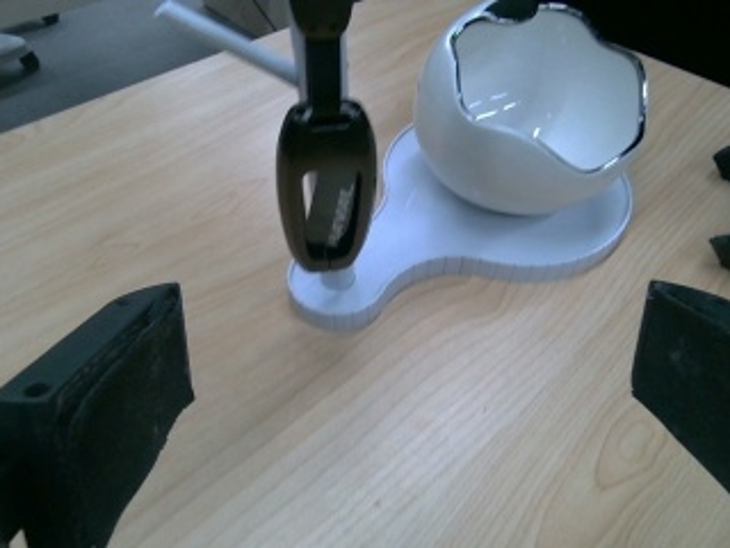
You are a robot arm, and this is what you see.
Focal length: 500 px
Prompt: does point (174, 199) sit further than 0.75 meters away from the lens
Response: No

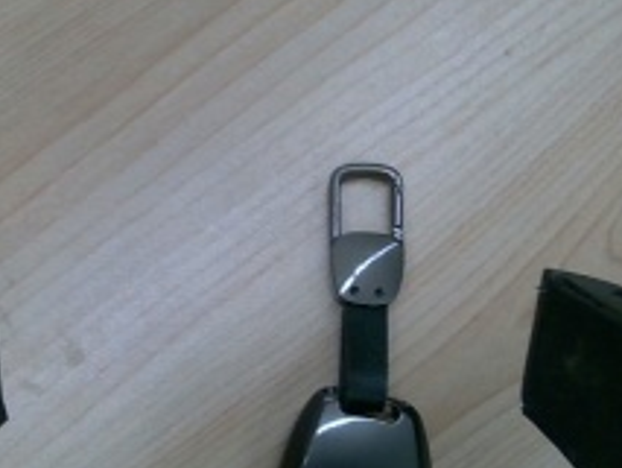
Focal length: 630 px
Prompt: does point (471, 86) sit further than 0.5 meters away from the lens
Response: No

